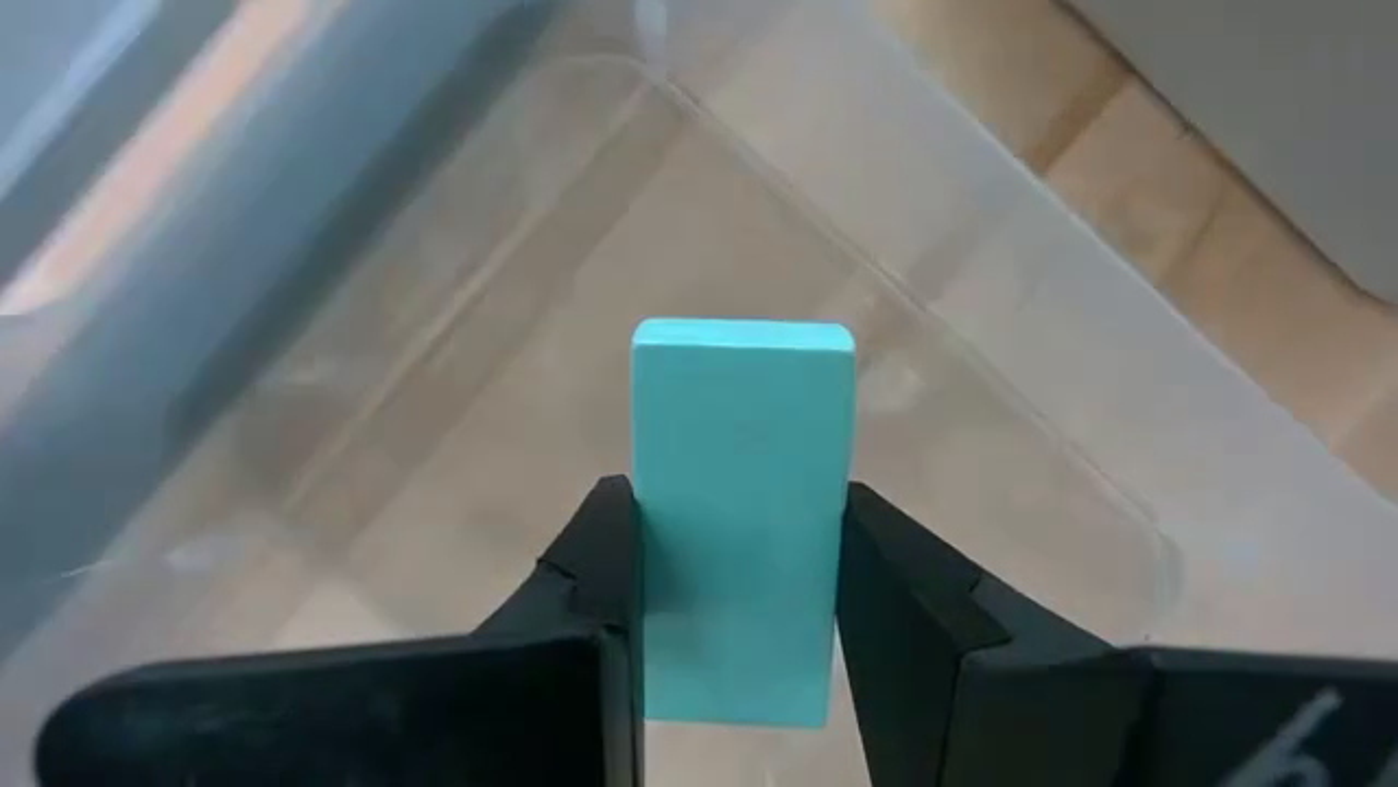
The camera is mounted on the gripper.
The span of the light blue bar near (739, 381) from edge to edge is 3 centimetres.
The true length of the light blue bar near (739, 381), not its pixel size, is 6 centimetres.
